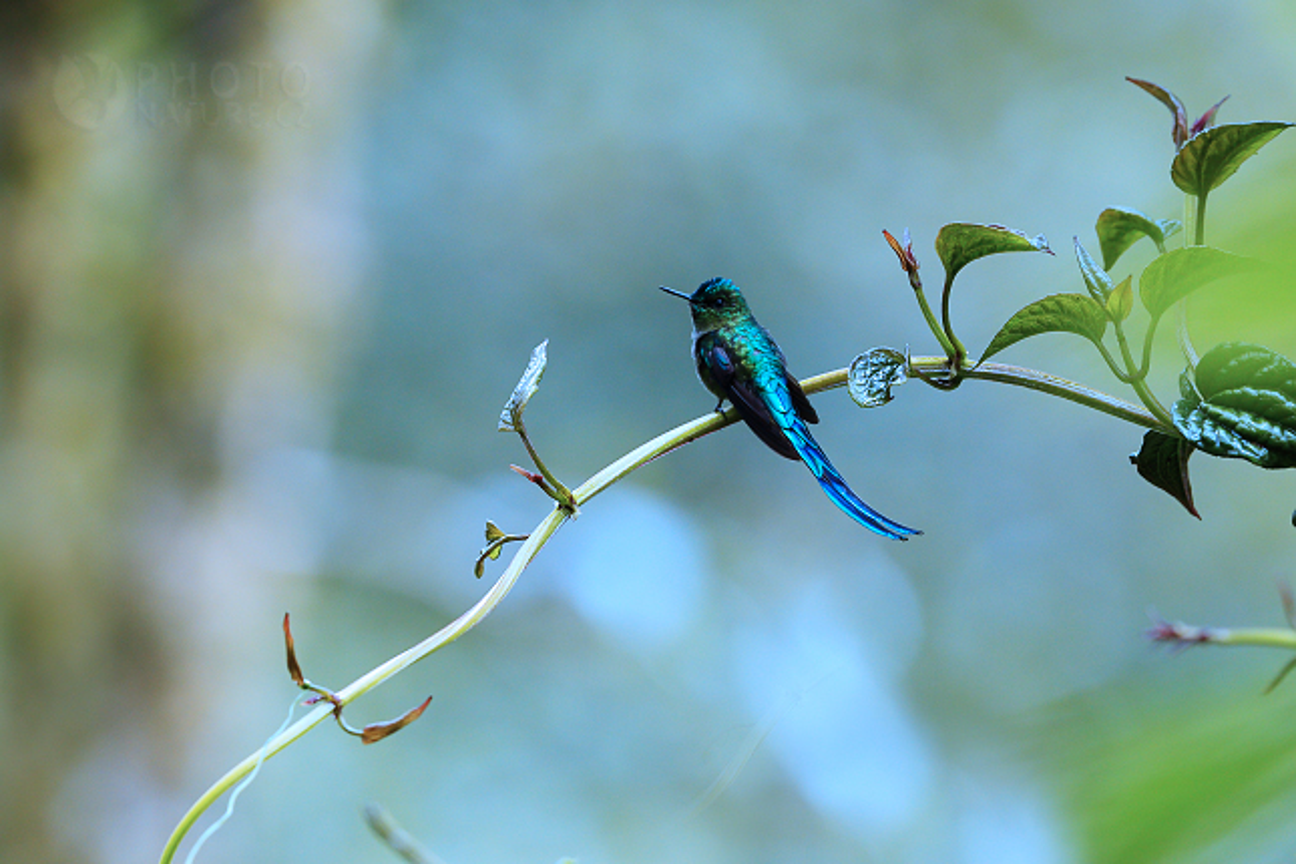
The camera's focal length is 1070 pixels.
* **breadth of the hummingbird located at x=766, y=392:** 0.037 m.
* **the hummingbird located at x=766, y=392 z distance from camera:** 0.465 m.
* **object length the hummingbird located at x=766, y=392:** 0.155 m.
